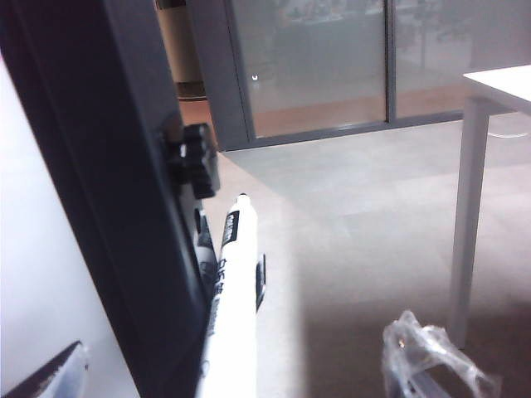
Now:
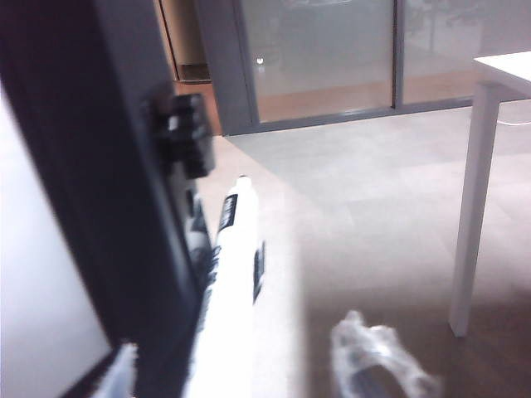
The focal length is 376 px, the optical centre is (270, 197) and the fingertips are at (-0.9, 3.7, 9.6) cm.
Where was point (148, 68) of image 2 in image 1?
[161, 101]
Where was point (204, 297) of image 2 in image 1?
[212, 305]
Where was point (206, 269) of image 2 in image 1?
[212, 280]
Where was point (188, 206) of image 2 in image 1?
[196, 222]
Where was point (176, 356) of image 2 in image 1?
[187, 358]
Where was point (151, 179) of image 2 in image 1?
[165, 199]
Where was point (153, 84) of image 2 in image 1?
[166, 116]
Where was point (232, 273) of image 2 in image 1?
[237, 284]
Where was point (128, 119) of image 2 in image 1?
[145, 148]
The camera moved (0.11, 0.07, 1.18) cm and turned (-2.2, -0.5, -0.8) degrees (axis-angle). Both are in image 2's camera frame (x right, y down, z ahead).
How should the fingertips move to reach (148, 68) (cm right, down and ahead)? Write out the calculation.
Same point in image 1: (161, 101)
Lens distortion: small
Without the rotation = (161, 101) rotated by (2.2, 0.5, 0.8) degrees = (165, 84)
Shift in x = 165 - 148 = 17 px
Pixels from centre = 165 - 270 = -105 px
Depth = (focal length * move right - pixels from centre * move ahead) / shift = (376 * 0.11 - (-105) * 1.18) / 17 = (41.36 - (-123.9)) / 17 = 165.26 / 17 = 9.7 cm
Right of the camera = (x - centre x) * depth / focal length = (148 - 270) * 9.7 / 376 = -3.1 cm
Down from the camera = (y - centre y) * depth / focal length = (68 - 197) * 9.7 / 376 = -3.3 cm
Offset = (right, down, depth) - fingertips = (-3.1, -3.3, 9.7) - (-0.9, 3.7, 9.6) = (-2.2, -7.0, 0.1) cm
If I closed now, would that point be between the fingertips? no
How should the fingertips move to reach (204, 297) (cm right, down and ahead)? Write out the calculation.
Same point in image 1: (212, 305)
Lens distortion: small, but the parallax is too slight for a reliable depth
Depth ~ 11.8 cm
Right of the camera = (x - centre x) * depth / focal length = (204 - 270) * 11.8 / 376 = -2.1 cm
Down from the camera = (y - centre y) * depth / focal length = (297 - 197) * 11.8 / 376 = 3.1 cm
Offset = (right, down, depth) - fingertips = (-2.1, 3.1, 11.8) - (-0.9, 3.7, 9.6) = (-1.2, -0.6, 2.2) cm
If I closed now, would that point be between the fingertips? no
